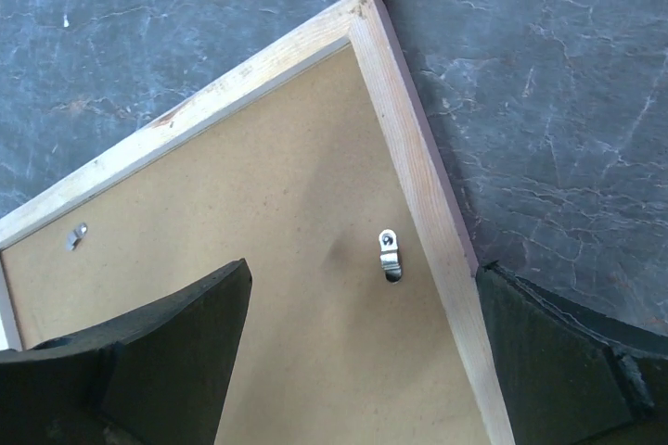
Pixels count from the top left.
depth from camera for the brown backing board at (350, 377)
It's 197 millimetres away.
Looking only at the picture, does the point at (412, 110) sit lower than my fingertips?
No.
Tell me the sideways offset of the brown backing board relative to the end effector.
It comes to 6 millimetres left.
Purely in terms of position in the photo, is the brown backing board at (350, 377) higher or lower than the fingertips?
The brown backing board at (350, 377) is lower in the photo.
